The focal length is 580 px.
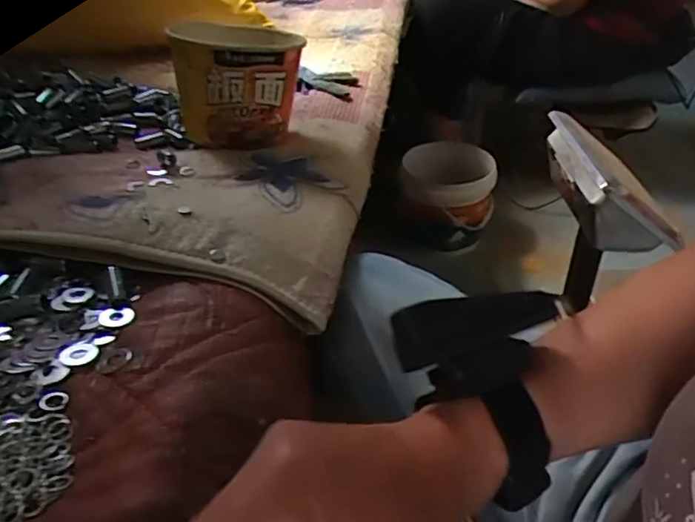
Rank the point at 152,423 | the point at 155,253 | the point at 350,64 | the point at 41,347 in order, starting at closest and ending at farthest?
1. the point at 152,423
2. the point at 41,347
3. the point at 155,253
4. the point at 350,64

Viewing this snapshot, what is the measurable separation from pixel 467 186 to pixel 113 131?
72.1 centimetres

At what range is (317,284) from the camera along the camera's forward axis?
0.450 metres

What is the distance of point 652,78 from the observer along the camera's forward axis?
4.248 feet

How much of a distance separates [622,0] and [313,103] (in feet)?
2.846

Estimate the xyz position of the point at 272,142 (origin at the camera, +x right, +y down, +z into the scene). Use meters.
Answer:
(-0.081, -0.127, 0.618)

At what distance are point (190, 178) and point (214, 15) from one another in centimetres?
54.4

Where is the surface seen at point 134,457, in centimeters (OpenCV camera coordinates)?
(-11.2, 10.3, 30.4)

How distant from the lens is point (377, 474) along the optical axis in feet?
0.726

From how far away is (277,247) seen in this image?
0.452 metres

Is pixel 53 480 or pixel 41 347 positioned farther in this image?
pixel 41 347

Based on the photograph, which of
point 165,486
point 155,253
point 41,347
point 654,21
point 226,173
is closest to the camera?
point 165,486

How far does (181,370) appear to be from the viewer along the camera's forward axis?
357 mm

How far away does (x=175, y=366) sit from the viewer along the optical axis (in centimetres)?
35.9

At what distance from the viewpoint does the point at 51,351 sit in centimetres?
36.9

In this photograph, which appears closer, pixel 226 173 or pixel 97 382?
pixel 97 382

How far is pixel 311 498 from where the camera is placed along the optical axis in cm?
20.8

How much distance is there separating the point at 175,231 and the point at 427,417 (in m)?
0.265

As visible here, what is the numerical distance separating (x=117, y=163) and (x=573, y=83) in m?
1.080

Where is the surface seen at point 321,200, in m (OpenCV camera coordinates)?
(-0.024, -0.054, 0.519)

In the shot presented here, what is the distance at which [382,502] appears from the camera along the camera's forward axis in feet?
0.712

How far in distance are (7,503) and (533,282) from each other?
1.120 metres

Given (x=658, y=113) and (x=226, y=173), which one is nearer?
(x=226, y=173)
